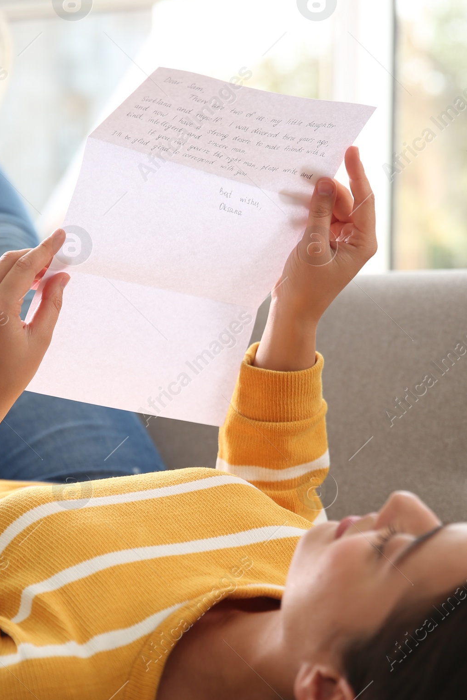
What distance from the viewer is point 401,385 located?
3.79 feet

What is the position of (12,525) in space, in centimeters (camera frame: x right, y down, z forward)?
(-19, 15, 75)

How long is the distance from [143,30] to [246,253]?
5.41 ft

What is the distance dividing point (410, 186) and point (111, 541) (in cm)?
153

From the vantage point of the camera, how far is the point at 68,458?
1.09m

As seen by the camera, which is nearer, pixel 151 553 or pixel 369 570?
pixel 369 570

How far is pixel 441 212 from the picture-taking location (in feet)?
6.79

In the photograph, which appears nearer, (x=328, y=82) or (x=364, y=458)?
(x=364, y=458)

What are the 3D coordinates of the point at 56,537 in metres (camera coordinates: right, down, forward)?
(-0.15, 0.16, 0.73)

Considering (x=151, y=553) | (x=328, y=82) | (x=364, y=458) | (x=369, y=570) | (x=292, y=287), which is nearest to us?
(x=369, y=570)

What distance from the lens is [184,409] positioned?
911mm

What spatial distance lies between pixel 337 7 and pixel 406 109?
28 cm

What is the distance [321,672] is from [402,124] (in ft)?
5.65

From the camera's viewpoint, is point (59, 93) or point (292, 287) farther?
point (59, 93)

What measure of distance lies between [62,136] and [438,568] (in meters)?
2.03

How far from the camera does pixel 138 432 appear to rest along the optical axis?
1.18 meters

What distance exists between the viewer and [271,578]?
787 mm

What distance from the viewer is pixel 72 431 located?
1102 millimetres

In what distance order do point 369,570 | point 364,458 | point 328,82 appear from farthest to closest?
point 328,82 → point 364,458 → point 369,570

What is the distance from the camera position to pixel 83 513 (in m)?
0.77

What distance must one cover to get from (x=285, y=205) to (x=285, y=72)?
1458 millimetres

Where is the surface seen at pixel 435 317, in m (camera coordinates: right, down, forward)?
(0.27, -0.04, 1.18)

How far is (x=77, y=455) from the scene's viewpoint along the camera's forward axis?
3.57ft
